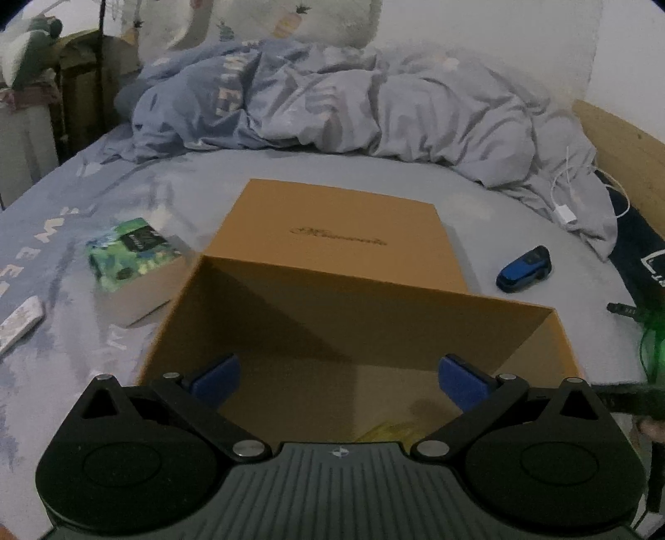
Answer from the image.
- Who is nearer to the camera, the spot at pixel (507, 389) or the spot at pixel (462, 393)?
= spot at pixel (507, 389)
- If you stretched a string from the spot at pixel (507, 389) straight to the spot at pixel (516, 475), how long would it be, in centimeters? Digits only.
= 4.1
- How far is the spot at pixel (516, 475) from me, looking through this camera, in centimeters? Digits only.
= 4.7
- The spot at pixel (290, 109) — depth, in centimeters? Digits only.
= 54.9
- How far off is the spot at pixel (555, 111) from whoever took this picture, in centimeters? Digits only.
= 66.1
- Which is the more faraway one, the spot at pixel (441, 337) or the spot at pixel (246, 48)?
= spot at pixel (246, 48)
